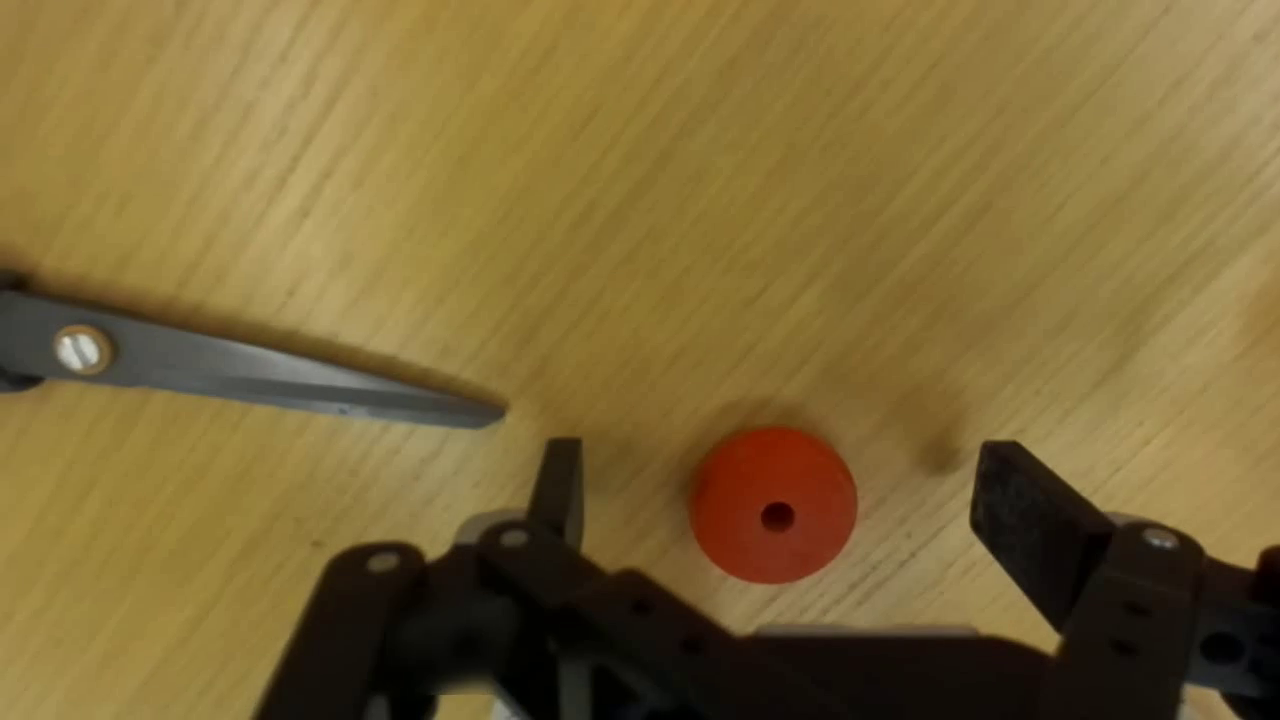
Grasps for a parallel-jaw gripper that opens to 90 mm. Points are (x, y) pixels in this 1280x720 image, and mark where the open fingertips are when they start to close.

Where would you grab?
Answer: [[646, 536], [891, 452]]

